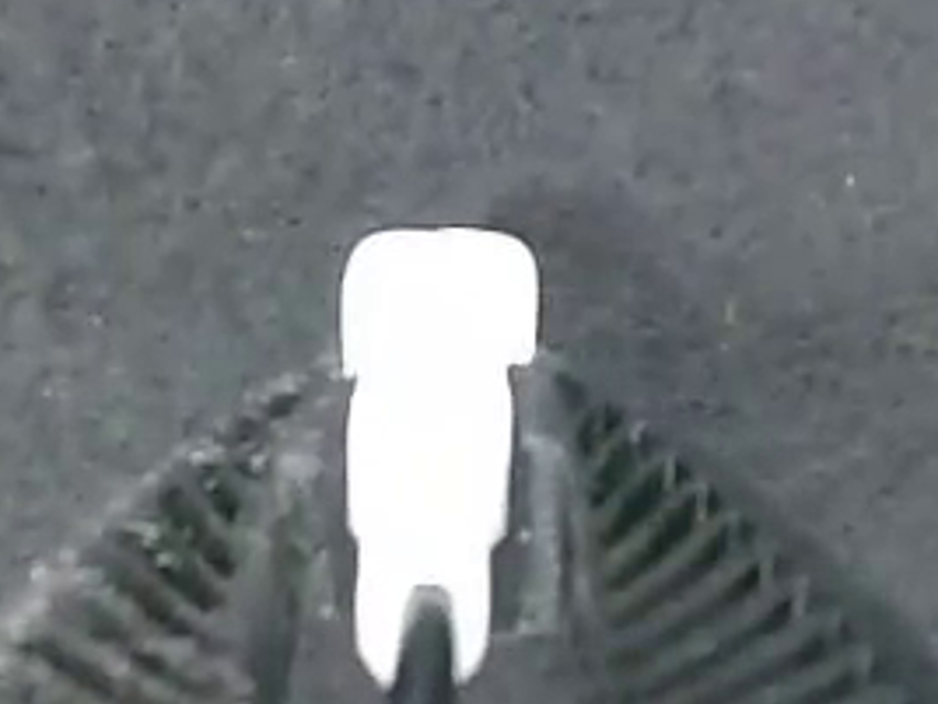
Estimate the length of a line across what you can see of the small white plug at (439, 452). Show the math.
Actual size ~ 3.0 cm
Edges: (439, 229), (439, 590)
Size in the image = 590 - 229 = 361 px
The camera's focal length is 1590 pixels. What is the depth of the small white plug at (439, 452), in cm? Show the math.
Depth = focal length * actual size / size in the image = 1590 * 3.0 / 361 = 13.2 cm
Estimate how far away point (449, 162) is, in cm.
13.3
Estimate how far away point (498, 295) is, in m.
0.129
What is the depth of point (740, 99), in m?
0.135
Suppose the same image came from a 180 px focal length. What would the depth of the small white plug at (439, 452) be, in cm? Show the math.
Depth = focal length * actual size / size in the image = 180 * 3.0 / 361 = 1.5 cm
